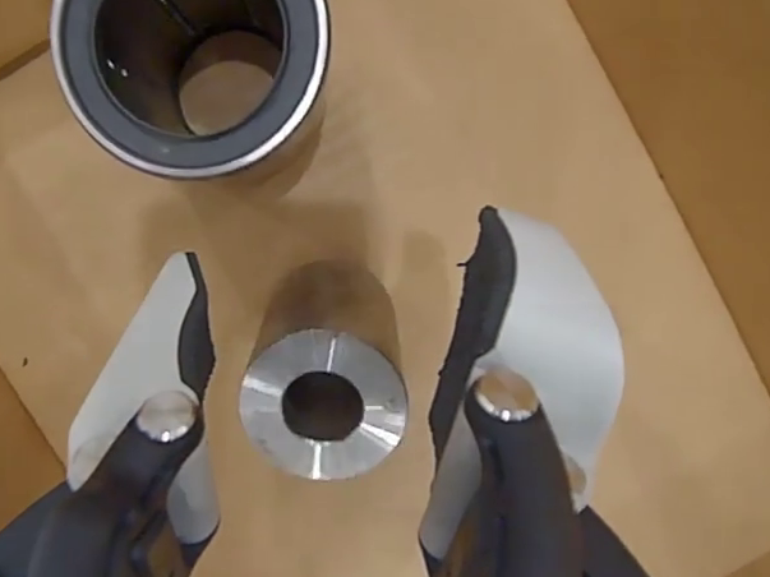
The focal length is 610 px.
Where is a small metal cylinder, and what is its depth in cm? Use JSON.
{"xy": [188, 18], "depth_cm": 15.1}
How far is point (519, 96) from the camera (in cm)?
17.3
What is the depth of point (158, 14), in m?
0.134
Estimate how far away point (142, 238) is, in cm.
18.3
